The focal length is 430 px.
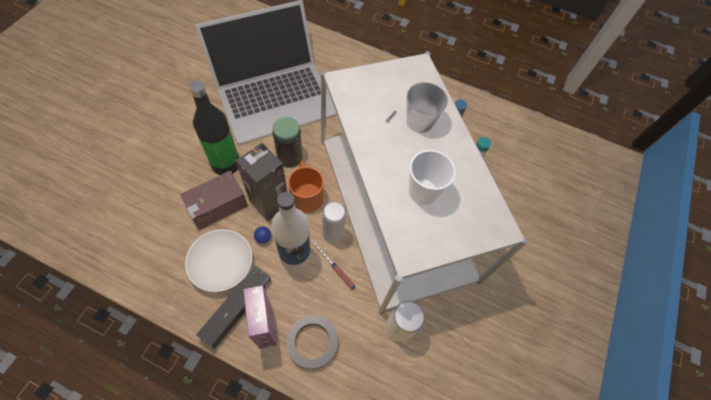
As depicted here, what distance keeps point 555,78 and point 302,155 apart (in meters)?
1.781

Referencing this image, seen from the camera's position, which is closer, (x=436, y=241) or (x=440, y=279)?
(x=436, y=241)

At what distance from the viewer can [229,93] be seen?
4.079 ft

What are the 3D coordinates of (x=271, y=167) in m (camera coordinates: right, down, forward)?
(-0.180, -0.071, 0.920)

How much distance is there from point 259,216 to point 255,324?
341 millimetres

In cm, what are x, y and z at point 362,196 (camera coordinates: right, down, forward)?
(1.8, -0.9, 111.3)

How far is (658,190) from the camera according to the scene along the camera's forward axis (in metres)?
1.090

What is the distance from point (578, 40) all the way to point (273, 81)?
2038mm

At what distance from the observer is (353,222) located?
1.077 metres

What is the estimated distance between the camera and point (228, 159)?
3.522ft

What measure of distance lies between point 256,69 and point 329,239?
1.875 feet

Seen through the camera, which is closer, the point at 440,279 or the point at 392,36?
the point at 440,279

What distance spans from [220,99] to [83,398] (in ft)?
3.775

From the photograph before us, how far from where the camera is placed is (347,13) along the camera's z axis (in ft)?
8.071

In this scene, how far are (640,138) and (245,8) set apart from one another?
75.12 inches

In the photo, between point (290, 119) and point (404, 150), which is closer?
point (404, 150)

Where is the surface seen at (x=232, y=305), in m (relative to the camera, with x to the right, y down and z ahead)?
(-0.271, 0.233, 0.942)

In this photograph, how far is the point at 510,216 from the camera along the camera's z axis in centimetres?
82.6

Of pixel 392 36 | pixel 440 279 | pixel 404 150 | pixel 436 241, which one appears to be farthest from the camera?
pixel 392 36

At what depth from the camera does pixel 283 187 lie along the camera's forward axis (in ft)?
3.318

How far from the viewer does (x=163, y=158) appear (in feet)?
3.757

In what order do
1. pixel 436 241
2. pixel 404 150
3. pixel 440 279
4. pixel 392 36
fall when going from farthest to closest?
pixel 392 36 > pixel 440 279 > pixel 404 150 > pixel 436 241

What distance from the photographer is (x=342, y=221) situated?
37.94 inches
